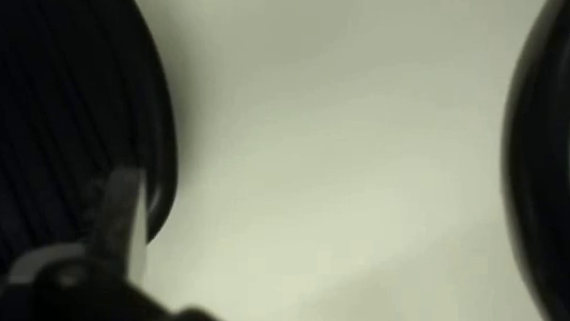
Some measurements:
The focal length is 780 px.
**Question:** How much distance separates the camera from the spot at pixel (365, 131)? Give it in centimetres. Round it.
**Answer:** 32 cm

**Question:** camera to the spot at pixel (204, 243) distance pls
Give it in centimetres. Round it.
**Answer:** 32 cm

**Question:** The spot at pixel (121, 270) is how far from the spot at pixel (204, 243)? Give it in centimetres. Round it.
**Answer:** 19 cm

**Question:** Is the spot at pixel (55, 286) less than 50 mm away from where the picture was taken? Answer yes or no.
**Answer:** no

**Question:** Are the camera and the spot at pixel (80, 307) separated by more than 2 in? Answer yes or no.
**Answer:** yes

